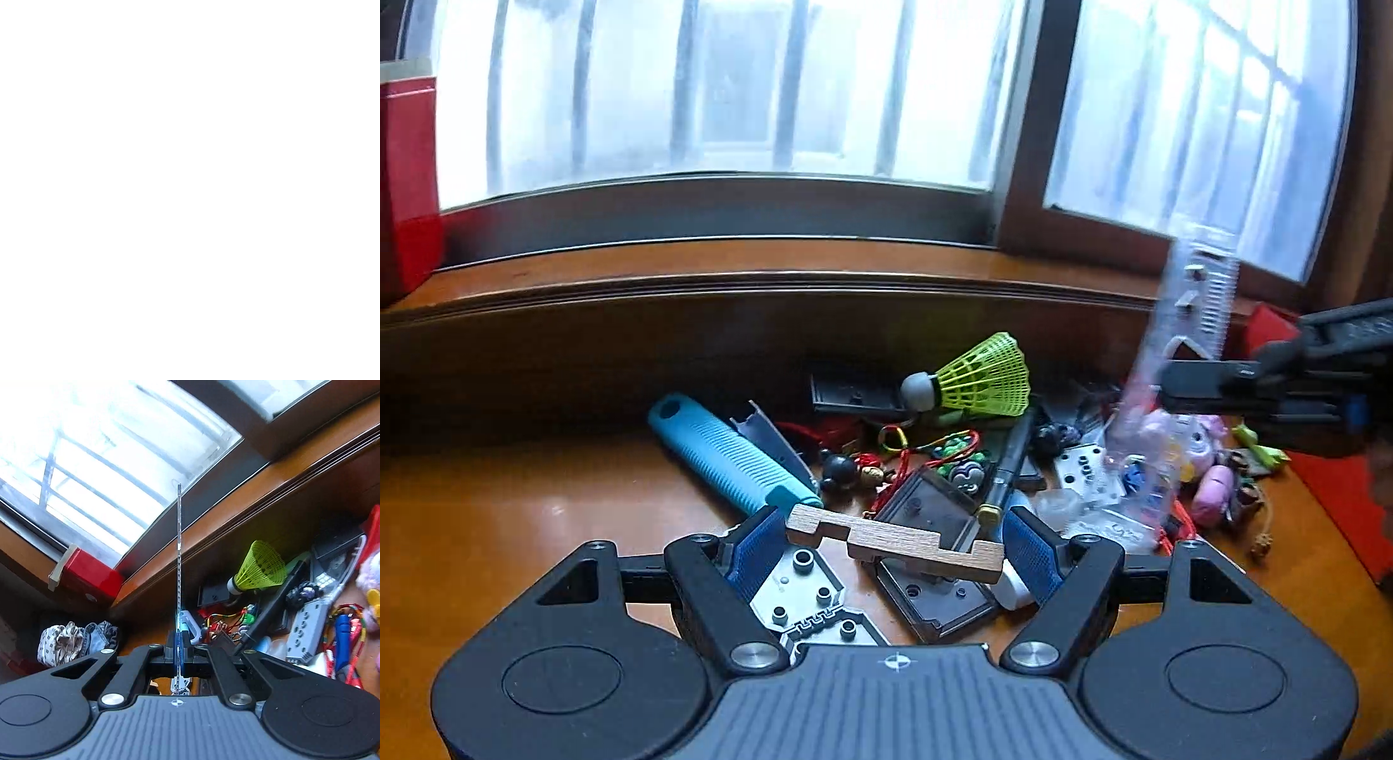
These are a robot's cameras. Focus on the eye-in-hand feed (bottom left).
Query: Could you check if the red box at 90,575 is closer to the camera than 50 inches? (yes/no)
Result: yes
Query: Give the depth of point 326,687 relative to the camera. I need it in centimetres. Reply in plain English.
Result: Measured from the camera, point 326,687 is 5.6 centimetres away.
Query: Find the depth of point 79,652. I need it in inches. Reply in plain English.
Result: Along the camera's viewing axis, point 79,652 is 21.6 inches out.
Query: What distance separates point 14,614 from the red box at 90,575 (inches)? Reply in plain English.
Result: Straight-line distance, point 14,614 to the red box at 90,575: 29.2 inches.
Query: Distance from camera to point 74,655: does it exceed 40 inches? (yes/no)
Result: no
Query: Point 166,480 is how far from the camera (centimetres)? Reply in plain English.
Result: Measured from the camera, point 166,480 is 52.9 centimetres away.
